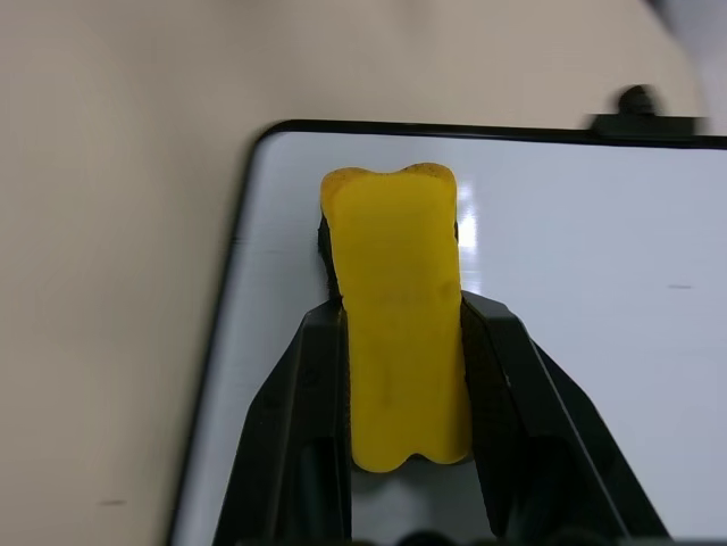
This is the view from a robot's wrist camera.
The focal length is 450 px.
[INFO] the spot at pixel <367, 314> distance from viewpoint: 89 millimeters
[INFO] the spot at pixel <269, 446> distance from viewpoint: 61 millimeters
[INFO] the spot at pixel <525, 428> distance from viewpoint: 62 millimeters
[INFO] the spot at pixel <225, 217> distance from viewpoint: 115 millimeters
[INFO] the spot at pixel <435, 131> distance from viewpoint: 125 millimeters
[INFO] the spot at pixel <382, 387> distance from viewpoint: 85 millimeters
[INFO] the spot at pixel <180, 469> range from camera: 95 millimeters
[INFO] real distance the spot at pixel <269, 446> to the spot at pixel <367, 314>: 35 millimeters
